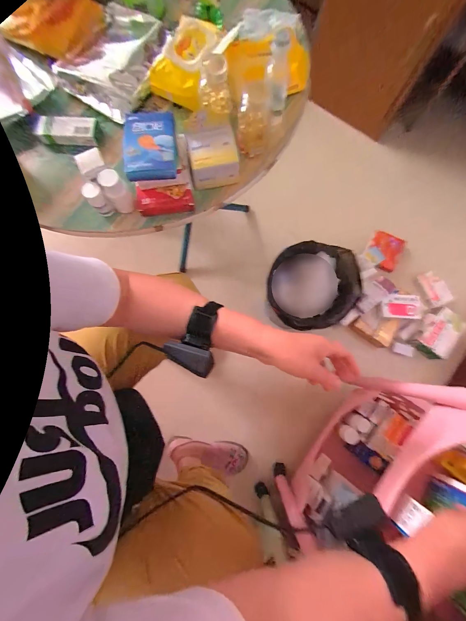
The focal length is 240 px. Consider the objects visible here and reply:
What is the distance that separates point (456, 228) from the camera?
103.7cm

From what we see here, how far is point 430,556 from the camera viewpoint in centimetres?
26.9

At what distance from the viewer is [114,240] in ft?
2.787

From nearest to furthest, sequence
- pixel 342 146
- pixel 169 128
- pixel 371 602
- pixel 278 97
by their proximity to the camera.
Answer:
pixel 371 602 < pixel 169 128 < pixel 278 97 < pixel 342 146

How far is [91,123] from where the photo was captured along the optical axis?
0.396 m

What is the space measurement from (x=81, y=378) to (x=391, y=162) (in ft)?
4.284

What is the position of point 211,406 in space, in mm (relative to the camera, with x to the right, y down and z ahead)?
(-74, 322, 810)

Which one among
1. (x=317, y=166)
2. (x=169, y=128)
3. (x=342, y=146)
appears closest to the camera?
(x=169, y=128)

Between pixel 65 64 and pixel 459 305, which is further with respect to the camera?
pixel 459 305

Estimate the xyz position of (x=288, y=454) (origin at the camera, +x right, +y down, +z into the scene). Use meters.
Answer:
(0.169, 0.438, 0.737)

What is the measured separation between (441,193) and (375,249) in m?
0.528

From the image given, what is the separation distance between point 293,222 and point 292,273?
873 mm

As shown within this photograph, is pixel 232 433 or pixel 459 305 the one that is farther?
pixel 459 305

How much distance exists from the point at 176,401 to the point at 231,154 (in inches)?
27.99

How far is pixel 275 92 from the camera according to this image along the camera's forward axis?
0.370 meters

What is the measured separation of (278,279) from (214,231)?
0.271 metres

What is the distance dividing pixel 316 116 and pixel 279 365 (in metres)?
0.946

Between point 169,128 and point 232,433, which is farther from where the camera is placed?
point 232,433

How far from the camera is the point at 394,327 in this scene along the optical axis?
781mm

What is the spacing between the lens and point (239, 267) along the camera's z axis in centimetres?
83.6

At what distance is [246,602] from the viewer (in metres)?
0.244

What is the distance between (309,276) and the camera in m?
0.646

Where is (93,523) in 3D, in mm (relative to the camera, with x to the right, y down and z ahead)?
(-124, 190, 215)
